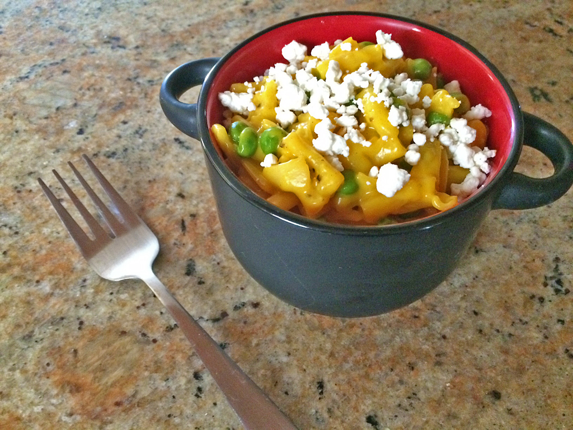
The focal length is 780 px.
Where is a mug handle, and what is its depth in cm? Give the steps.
Position in the image: (180, 87)
Edges: (175, 126), (193, 61)
Size in pixels = sqrt((193 - 175)^2 + (126 - 61)^2) = 67 px
Physical size: about 2.7 cm
Depth = focal length * physical size / size in pixels = 780 * 2.7 / 67 = 31.4 cm
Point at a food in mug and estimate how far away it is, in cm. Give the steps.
Position in the image: (356, 134)
Edges: (216, 124), (493, 152)
Size in pixels = sqrt((493 - 216)^2 + (152 - 124)^2) = 278 px
Physical size: about 10.5 cm
Depth = focal length * physical size / size in pixels = 780 * 10.5 / 278 = 29.5 cm
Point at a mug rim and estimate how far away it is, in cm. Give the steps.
Position in the image: (339, 226)
Edges: (201, 139), (520, 148)
Size in pixels = sqrt((520 - 201)^2 + (148 - 139)^2) = 319 px
Physical size: about 10.9 cm
Depth = focal length * physical size / size in pixels = 780 * 10.9 / 319 = 26.7 cm
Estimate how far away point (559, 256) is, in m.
0.349
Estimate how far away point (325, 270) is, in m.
0.277
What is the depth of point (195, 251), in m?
0.350
